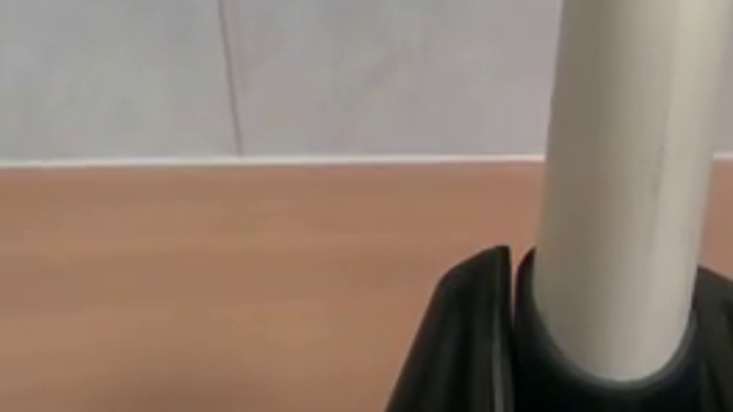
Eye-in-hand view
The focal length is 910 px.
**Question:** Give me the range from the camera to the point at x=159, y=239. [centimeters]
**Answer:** 58.2 centimeters.

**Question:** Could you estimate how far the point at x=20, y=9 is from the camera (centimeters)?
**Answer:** 60.4 centimeters.

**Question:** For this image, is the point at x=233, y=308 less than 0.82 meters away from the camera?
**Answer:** Yes.

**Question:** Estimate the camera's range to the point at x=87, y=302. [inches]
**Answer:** 21.0 inches.

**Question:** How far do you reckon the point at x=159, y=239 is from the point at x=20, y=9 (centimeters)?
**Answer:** 15.9 centimeters.

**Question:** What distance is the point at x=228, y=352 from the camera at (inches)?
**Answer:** 19.8 inches.

